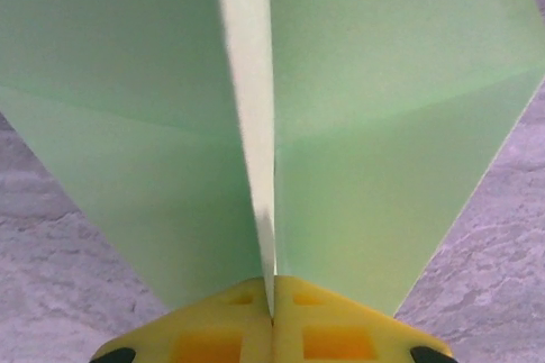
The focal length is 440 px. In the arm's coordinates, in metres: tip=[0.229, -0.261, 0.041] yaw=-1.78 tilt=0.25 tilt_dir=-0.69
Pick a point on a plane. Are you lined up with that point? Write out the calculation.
Plane: at (124, 69)
Where the gripper would land: (258, 243)
Error right in the picture ≈ -0.029 m
Error up in the picture ≈ 0.048 m
Picture right, in the arm's axes = (cos(yaw), sin(yaw)) = (cos(-1.78), sin(-1.78)) = (-0.208, -0.978)
Picture up, in the arm's axes = (-sin(yaw), cos(yaw)) = (0.978, -0.208)
Move = error right × picture right + error up × picture up = -0.029 × (-0.208, -0.978) + 0.048 × (0.978, -0.208) = (0.053, 0.018) m
New position = tip + move = (0.229, -0.261) + (0.053, 0.018) = (0.282, -0.243) m
Length of the move = √(0.053² + 0.018²) = 0.056 m
Lined up (within 0.02 m)? 0.056 ≥ 0.02, so no
